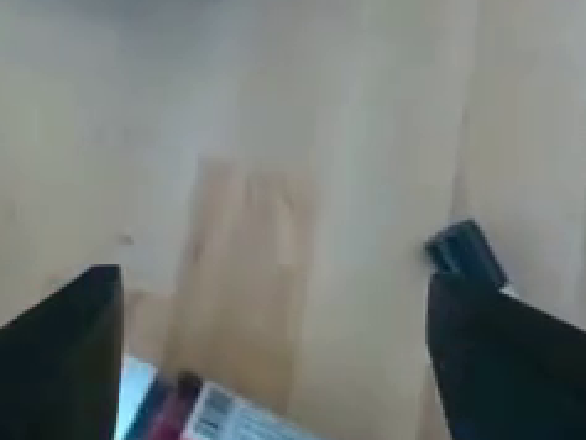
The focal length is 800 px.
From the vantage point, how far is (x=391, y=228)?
0.914 ft

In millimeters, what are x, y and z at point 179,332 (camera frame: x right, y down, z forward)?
(-39, 37, 267)

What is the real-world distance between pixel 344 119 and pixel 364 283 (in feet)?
0.184

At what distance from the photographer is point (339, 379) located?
0.891ft

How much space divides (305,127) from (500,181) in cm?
7.0

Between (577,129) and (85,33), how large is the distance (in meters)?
0.175

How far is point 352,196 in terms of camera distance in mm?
278

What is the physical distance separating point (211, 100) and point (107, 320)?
7.53 inches

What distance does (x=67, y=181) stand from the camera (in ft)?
0.873

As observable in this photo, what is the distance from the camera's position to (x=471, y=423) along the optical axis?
0.097m

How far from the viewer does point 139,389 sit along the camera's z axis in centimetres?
23.8

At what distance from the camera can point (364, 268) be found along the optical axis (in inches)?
10.87

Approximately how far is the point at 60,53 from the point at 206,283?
0.310 ft

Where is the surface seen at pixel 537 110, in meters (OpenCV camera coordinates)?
(0.084, -0.039, 0.289)

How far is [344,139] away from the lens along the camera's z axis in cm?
27.9

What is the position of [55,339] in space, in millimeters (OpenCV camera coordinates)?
(-24, 12, 81)

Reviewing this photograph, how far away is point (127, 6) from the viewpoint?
0.274m

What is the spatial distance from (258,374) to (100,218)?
74mm
